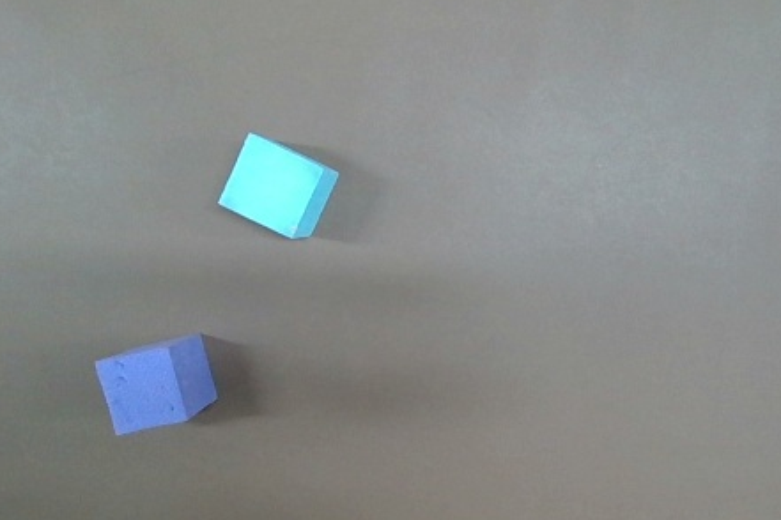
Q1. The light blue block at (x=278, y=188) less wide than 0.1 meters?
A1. yes

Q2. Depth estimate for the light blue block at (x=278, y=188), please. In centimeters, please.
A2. about 51.1 centimeters

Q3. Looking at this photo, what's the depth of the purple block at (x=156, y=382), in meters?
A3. about 0.523 meters

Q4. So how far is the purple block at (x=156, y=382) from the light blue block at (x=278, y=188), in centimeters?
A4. about 17.7 centimeters

